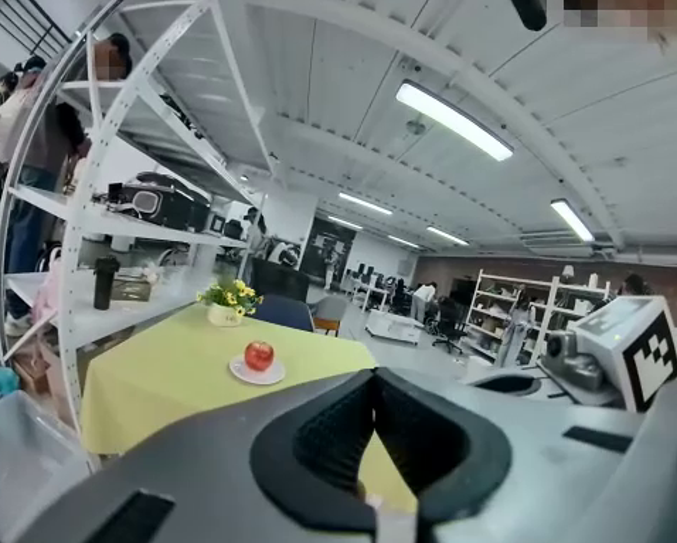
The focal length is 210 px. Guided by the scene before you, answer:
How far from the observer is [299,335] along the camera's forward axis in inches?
36.61

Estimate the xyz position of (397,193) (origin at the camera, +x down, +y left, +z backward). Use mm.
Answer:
(-1658, -1219, -4231)

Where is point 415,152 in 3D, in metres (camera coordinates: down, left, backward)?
(-1.706, -1.064, -2.663)

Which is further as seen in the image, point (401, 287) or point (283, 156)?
point (401, 287)

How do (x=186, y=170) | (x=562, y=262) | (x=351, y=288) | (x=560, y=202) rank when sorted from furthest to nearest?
(x=351, y=288), (x=562, y=262), (x=560, y=202), (x=186, y=170)

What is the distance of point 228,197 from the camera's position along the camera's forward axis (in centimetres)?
217.9

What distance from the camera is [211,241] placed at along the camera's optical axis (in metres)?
1.364

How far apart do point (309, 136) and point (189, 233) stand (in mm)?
2593

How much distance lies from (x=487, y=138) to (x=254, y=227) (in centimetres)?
253.1

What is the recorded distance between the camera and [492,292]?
4214 mm

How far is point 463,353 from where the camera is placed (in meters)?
3.835

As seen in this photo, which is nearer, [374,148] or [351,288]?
[374,148]

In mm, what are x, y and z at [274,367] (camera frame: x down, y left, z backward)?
(279, 191, -593)

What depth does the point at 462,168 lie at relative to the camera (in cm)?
253.7

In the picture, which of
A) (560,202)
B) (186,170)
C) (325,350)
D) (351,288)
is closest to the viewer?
(325,350)

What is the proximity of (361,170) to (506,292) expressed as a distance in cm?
408.2

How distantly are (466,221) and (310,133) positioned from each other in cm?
369.0

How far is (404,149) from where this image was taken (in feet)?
8.869

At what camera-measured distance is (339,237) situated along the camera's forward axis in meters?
5.126

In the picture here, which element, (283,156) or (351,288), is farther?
(351,288)

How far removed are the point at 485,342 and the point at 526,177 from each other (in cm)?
361.2

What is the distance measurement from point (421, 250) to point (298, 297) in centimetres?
459.6

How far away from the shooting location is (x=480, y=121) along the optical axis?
5.262 feet
